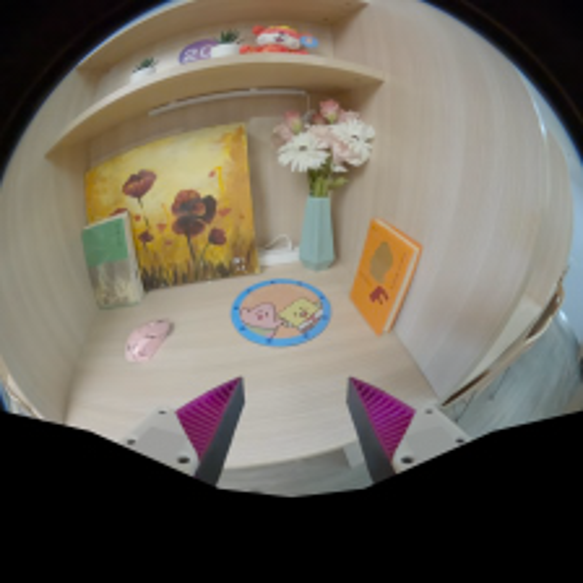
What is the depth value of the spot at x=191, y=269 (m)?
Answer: approx. 0.553 meters
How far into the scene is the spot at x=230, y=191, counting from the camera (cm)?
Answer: approx. 49.4 centimeters
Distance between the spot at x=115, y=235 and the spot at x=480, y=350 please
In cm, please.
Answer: approx. 76.2 centimeters
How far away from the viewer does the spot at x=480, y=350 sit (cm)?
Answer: approx. 21.9 centimeters
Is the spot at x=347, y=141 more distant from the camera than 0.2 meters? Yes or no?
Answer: yes
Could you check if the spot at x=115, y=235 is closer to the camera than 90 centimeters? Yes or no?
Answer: yes
